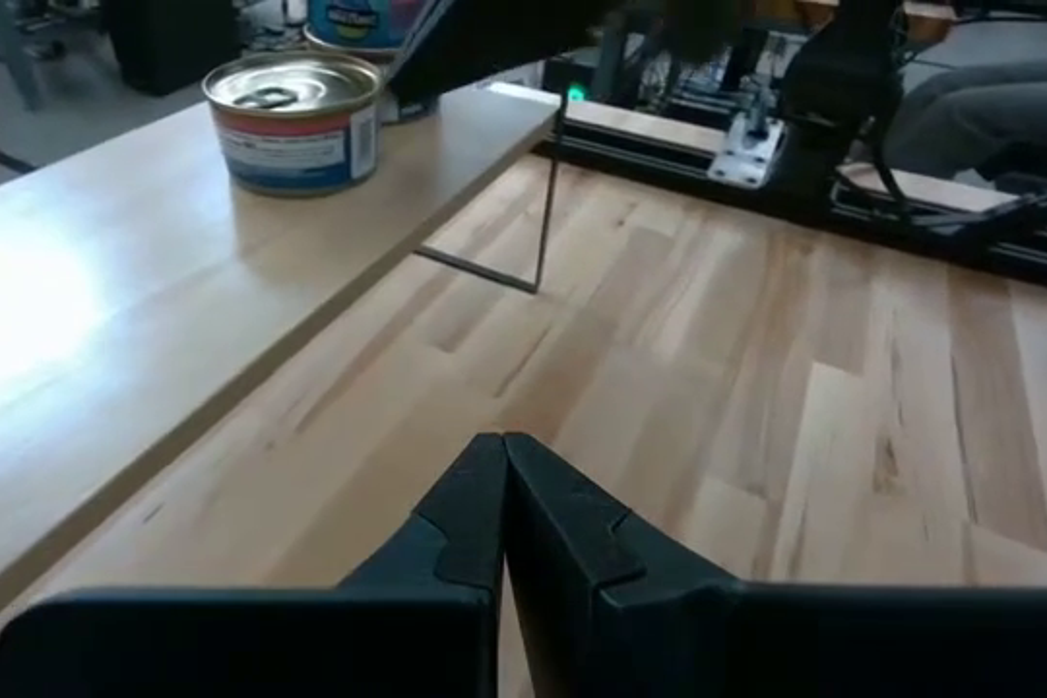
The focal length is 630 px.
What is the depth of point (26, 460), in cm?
18.5
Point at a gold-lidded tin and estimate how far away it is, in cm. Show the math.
Position in the image: (293, 99)
Edges: (216, 123), (377, 123)
Size in pixels = 377 - 216 = 161 px
Real size ~ 7.4 cm
Distance from the camera = focal length * real size / size in pixels = 630 * 7.4 / 161 = 29.0 cm
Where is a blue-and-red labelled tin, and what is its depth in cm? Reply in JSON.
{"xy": [349, 30], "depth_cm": 33.0}
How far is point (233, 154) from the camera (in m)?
0.296
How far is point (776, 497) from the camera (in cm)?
36.1
